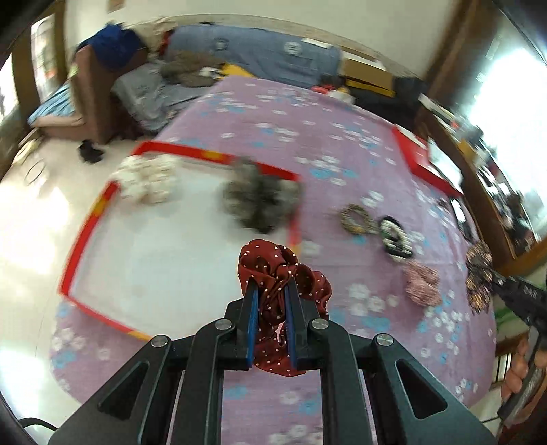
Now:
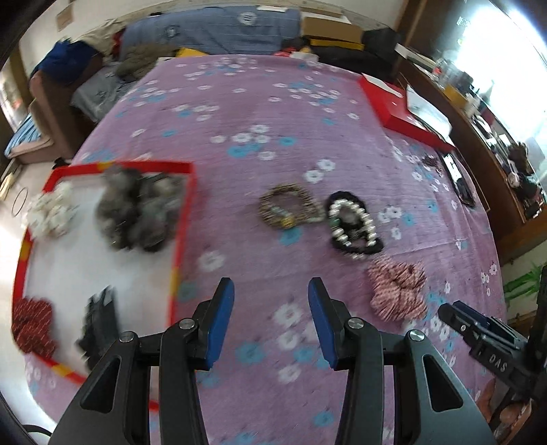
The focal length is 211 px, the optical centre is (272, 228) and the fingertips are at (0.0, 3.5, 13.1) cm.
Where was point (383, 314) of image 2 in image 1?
[416, 299]
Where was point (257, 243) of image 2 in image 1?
[339, 241]
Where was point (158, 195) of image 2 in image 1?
[281, 191]
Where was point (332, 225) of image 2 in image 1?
[385, 237]
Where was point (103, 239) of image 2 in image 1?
[223, 215]
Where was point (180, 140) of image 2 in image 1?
[270, 153]
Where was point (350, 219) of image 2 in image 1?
[394, 235]
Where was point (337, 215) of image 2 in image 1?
[388, 230]
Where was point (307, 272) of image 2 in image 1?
[370, 265]
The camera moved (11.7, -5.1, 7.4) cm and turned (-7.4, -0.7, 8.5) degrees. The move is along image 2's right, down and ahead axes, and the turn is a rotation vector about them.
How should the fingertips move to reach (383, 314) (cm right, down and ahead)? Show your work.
Same point in image 1: (416, 299)
Lens distortion: large, but it mostly cancels out here
Corrected for the turn = (416, 299) rotated by (7.4, 0.7, -8.5) degrees = (423, 249)
Disparity in y = 249 - 314 = -65 px
Pixels from centre = 249 - 228 = 21 px
Depth = (focal length · move down - pixels from centre · move ahead) / disparity = (211 · (-5.1) - 21 · 7.4) / (-65) = (-1076.1 - 155.4) / (-65) = -1231.5 / (-65) = 18.9 cm
Right of the camera ≈ 11.9 cm
Down from the camera ≈ 9.1 cm
From the fingertips = (right, down, depth) - fingertips = (11.9, 9.1, 18.9) - (0.0, 3.5, 13.1) = (11.9, 5.6, 5.8) cm
Would closing now pinch that exact spot? no
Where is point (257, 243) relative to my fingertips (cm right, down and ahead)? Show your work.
Same point in image 1: (339, 241)
Lens distortion: small
Corrected for the turn = (339, 241) rotated by (7.4, 0.7, -8.5) degrees = (341, 203)
Disparity in x = 341 - 257 = 84 px
Pixels from centre = 341 - 272 = 69 px
Depth = (focal length · move right - pixels from centre · move ahead) / disparity = (211 · 11.7 - 69 · 7.4) / 84 = (2468.7 - 510.6) / 84 = 1958.1 / 84 = 23.3 cm
Right of the camera = (x - centre x) · depth / focal length = (257 - 272) · 23.3 / 211 = -1.7 cm
Down from the camera = (y - centre y) · depth / focal length = (243 - 228) · 23.3 / 211 = 1.7 cm
From the fingertips = (right, down, depth) - fingertips = (-1.7, 1.7, 23.3) - (0.0, 3.5, 13.1) = (-1.7, -1.8, 10.2) cm
Would closing now pinch that exact spot? no
